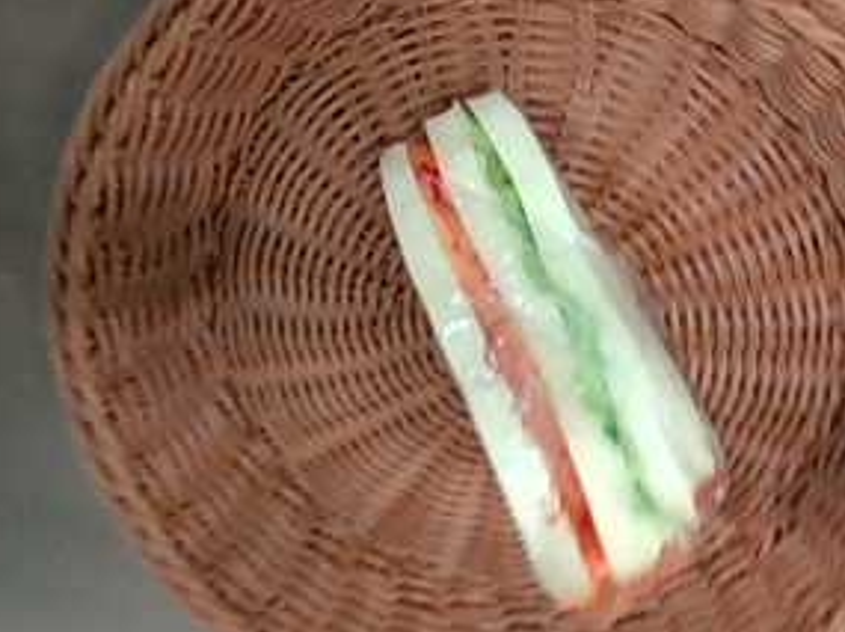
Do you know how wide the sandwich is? 5.4 centimetres.
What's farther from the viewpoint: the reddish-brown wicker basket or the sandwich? The reddish-brown wicker basket.
